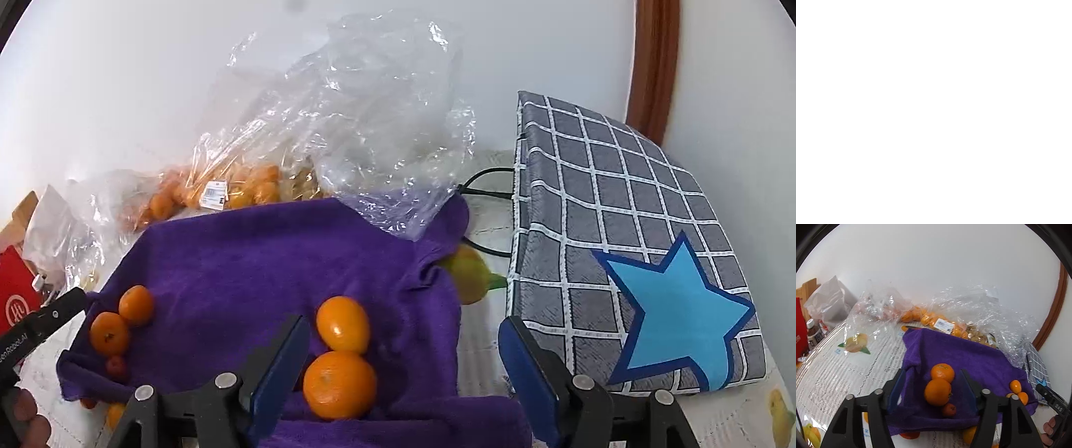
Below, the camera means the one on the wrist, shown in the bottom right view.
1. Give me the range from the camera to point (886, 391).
0.073 m.
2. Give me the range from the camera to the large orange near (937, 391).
0.129 m.
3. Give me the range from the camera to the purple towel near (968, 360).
0.262 m.
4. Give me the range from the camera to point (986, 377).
0.227 m.
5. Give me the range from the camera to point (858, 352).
0.180 m.
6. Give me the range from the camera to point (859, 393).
0.122 m.
